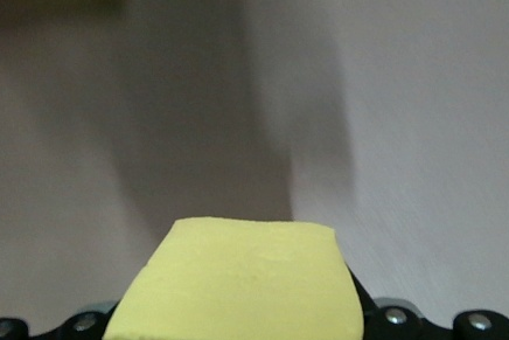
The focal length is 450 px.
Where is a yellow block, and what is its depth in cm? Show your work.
Position in the image: (237, 300)
Edge pixels: (123, 300), (357, 300)
Size in pixels = 357 - 123 = 234 px
True size ≈ 5.6 cm
Depth = focal length · true size / size in pixels = 450 · 5.6 / 234 = 10.8 cm
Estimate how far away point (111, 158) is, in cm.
19.9
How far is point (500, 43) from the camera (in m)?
0.197
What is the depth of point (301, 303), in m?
0.105
